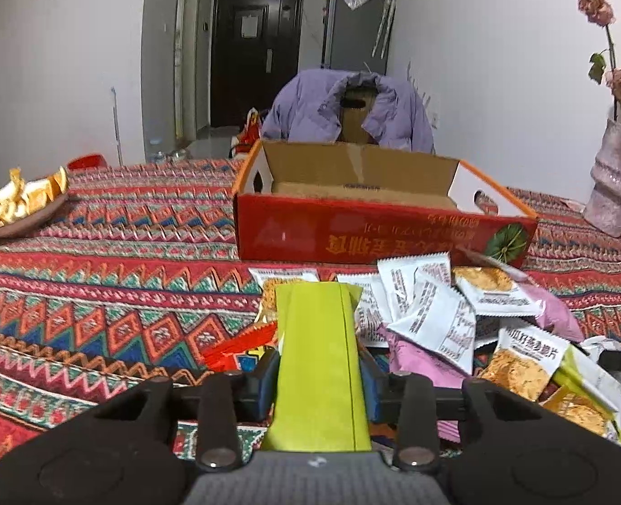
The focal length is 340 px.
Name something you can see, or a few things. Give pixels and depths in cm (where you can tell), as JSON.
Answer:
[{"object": "green snack packet", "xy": [317, 363], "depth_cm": 12.0}, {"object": "patterned tablecloth", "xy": [95, 299], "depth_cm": 26.1}, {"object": "pink vase", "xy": [617, 190]}, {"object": "open red cardboard box", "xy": [381, 231], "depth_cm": 31.5}]

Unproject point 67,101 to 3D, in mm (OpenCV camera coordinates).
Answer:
(-2032, -1303, 2090)

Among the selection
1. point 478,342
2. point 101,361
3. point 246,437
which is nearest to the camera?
point 246,437

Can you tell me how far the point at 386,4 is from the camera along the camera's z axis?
229.9 centimetres

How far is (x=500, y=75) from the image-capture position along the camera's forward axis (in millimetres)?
1091

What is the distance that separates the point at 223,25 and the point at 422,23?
307.9 cm

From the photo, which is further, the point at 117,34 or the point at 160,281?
the point at 117,34

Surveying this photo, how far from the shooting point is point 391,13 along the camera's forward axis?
2.330 metres

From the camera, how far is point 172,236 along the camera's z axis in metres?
0.363

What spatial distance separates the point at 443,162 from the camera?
1.671ft

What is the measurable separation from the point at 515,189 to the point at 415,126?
59.4 cm

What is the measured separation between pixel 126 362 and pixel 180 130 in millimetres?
3759

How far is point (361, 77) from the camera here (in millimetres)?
1066

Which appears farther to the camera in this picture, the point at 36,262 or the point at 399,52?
the point at 399,52

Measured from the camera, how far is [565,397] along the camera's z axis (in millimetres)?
179

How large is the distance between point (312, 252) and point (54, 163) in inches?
125.48

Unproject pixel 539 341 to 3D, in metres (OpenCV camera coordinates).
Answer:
(0.176, 0.065, 0.211)

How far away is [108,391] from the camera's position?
7.31 inches
